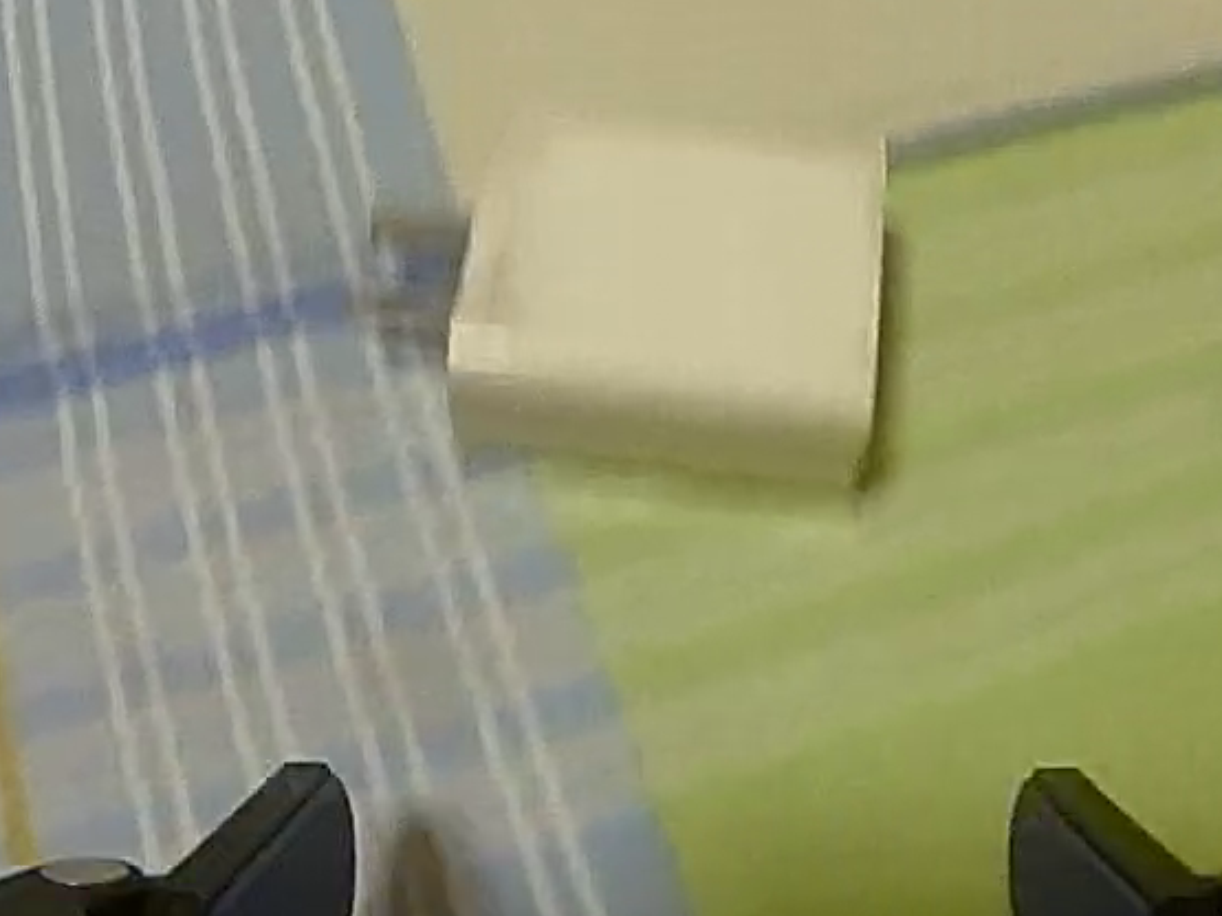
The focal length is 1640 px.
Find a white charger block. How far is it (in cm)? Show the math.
Position in the image: (657, 296)
Endpoints: (460, 284), (879, 317)
Apparent size = sqrt((879 - 460)**2 + (317 - 284)**2) = 420 px
True size ~ 5.0 cm
Depth = focal length * true size / apparent size = 1640 * 5.0 / 420 = 19.5 cm
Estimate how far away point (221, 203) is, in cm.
22.6
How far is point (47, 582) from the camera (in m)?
0.20
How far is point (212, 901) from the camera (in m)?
0.11
